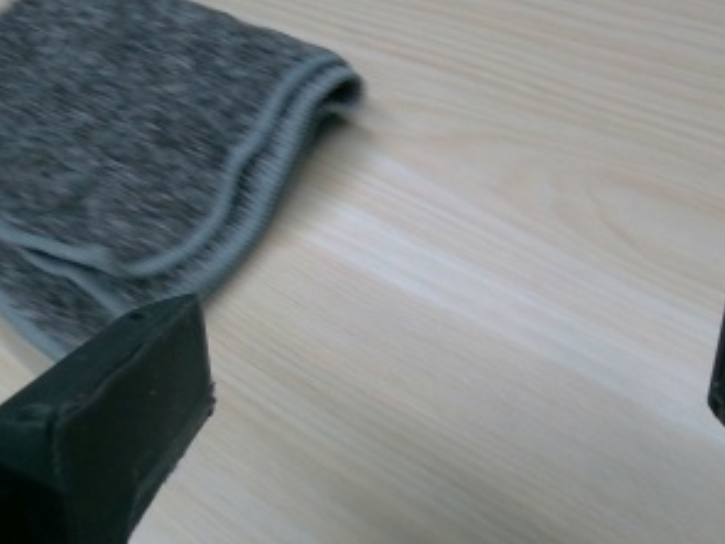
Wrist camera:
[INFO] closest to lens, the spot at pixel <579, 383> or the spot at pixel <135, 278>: spot at pixel <579, 383>
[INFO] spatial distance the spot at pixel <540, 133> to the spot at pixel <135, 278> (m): 0.15
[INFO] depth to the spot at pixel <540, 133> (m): 0.20
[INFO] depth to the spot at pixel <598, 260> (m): 0.17
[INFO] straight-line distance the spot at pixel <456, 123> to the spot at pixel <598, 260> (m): 0.08
